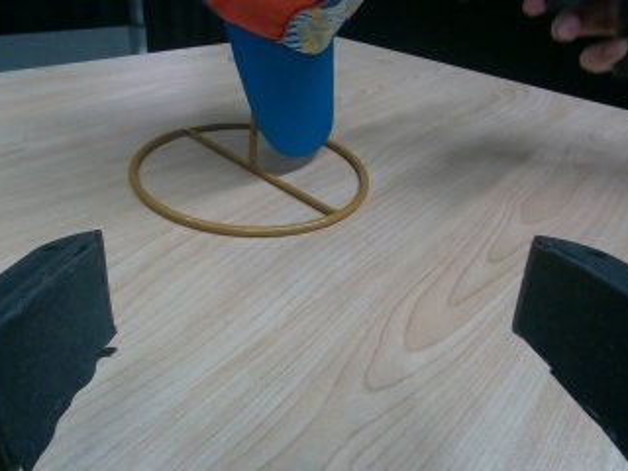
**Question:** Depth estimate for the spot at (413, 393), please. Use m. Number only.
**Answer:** 0.161

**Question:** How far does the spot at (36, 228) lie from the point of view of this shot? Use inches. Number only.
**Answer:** 8.2

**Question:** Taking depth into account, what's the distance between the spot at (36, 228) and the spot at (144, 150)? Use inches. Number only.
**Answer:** 4.0

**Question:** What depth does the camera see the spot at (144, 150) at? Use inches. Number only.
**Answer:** 11.3

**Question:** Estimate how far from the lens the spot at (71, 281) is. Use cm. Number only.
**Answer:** 7.2

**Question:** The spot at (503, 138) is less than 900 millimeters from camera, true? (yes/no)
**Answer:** Yes

